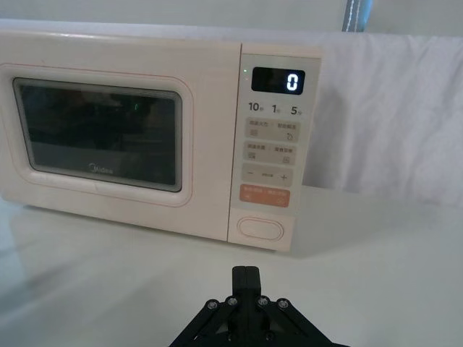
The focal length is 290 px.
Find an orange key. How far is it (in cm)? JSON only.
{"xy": [264, 195], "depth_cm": 33.8}
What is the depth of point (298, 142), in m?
0.308
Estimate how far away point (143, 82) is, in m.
0.318
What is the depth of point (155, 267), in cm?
34.0
